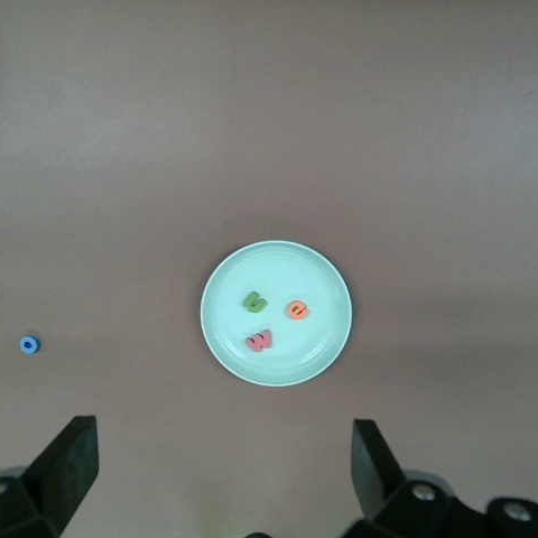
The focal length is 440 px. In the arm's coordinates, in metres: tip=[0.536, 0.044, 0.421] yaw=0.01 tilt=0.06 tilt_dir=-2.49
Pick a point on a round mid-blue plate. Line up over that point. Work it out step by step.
Round mid-blue plate: pixel (283, 271)
Going straight down, the gripper lands at: (261, 267)
Offset right in the picture ≈ 0.028 m
Offset up in the picture ≈ -0.005 m
Picture right, in the arm's axes = (cos(yaw), sin(yaw)) = (cos(0.01), sin(0.01)) = (1.000, 0.010)
Picture up, in the arm's axes = (-sin(yaw), cos(yaw)) = (-0.010, 1.000)
Move = offset right × picture right + offset up × picture up = 0.028 × (1.000, 0.010) + (-0.005) × (-0.010, 1.000) = (0.028, -0.005) m
New position = tip + move = (0.536, 0.044) + (0.028, -0.005) = (0.564, 0.039) m
Length of the move = √(0.028² + (-0.005)²) = 0.028 m
Lined up already (within 0.02 m)? 0.028 ≥ 0.02, so no
